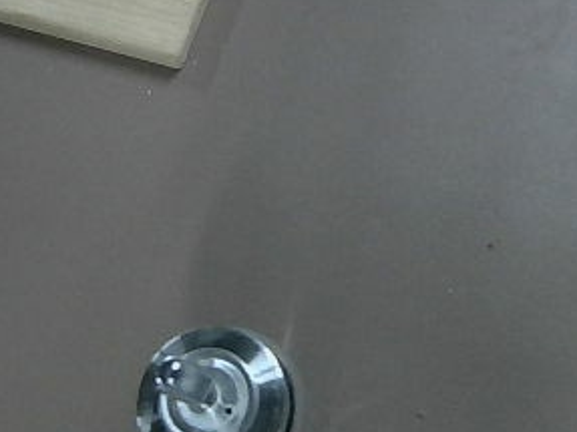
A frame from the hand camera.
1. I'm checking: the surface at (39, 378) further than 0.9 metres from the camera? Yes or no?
No
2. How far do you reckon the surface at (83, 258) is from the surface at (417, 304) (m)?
0.179 metres
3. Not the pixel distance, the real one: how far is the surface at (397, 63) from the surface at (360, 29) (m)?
0.030 metres
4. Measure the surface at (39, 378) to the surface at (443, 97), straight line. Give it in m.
0.262 metres
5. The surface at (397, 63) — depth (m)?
0.525 metres
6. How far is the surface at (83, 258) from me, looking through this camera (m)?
0.508 metres
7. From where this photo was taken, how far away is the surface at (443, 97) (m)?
0.517 metres
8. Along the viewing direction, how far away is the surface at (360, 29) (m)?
0.533 metres
